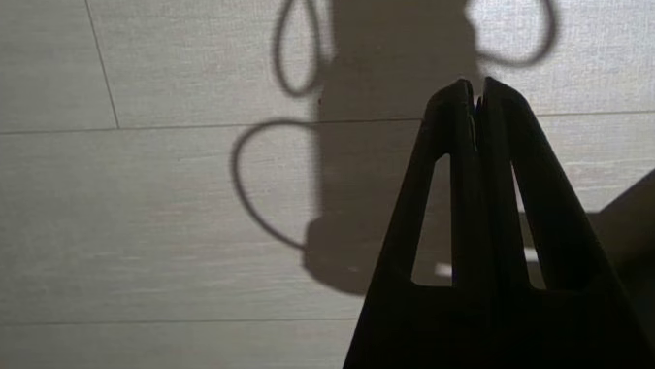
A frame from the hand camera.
[INFO] extra camera distance the spot at (369, 211) compared to the spot at (382, 45) (cm): 7.0
[INFO] extra camera distance the spot at (230, 183) compared to the spot at (650, 16) (cm): 12.2
[INFO] camera-to-spot at (71, 246) distance (cm): 60.3
[INFO] the spot at (382, 45) to the spot at (133, 248) straight line (cm): 29.0
[INFO] range the spot at (71, 246) to the spot at (230, 183) (cm): 16.5
